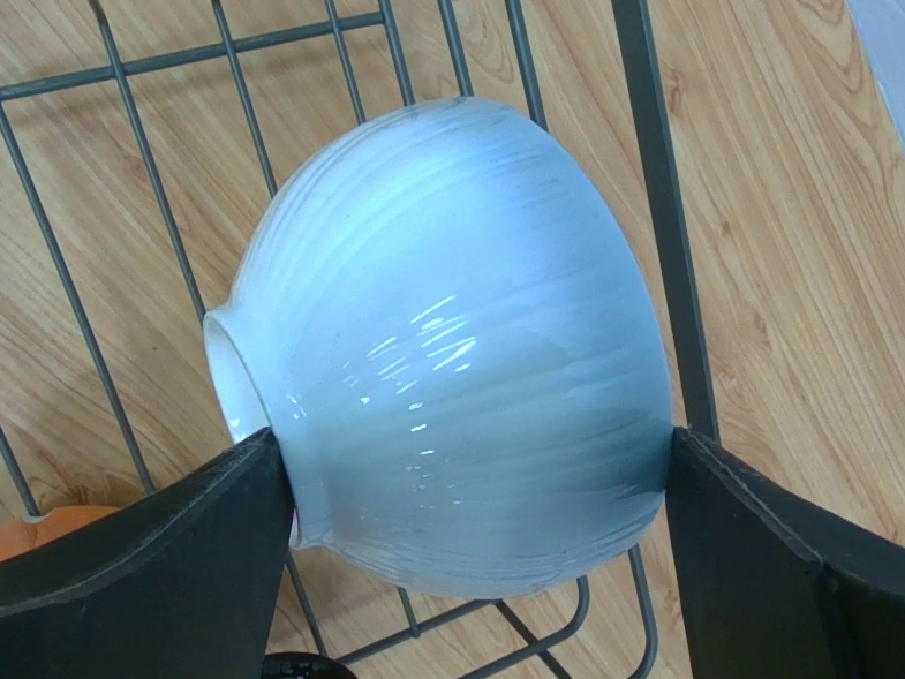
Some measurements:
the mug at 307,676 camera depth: 22 cm.
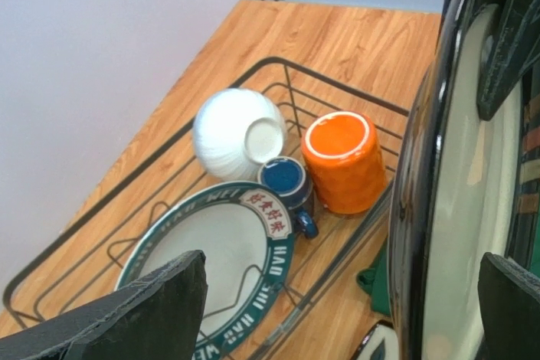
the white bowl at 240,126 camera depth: 57 cm.
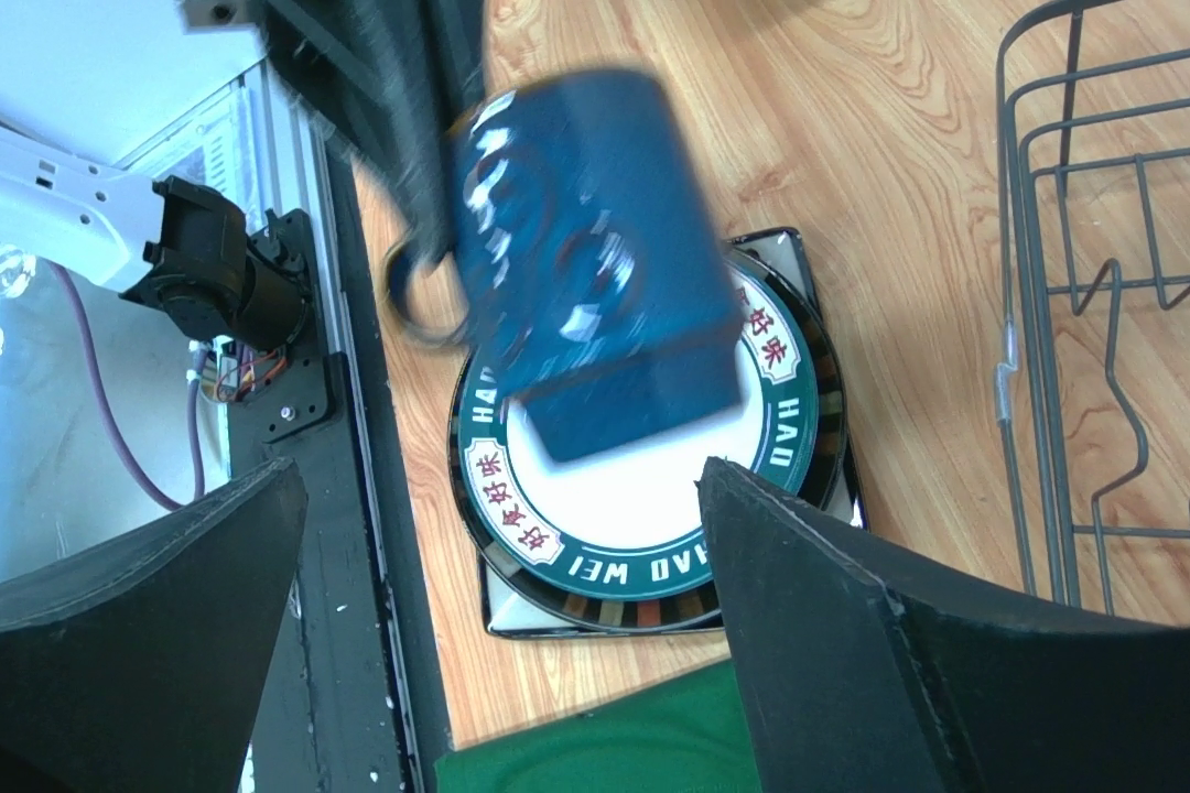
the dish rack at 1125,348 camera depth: 32 cm.
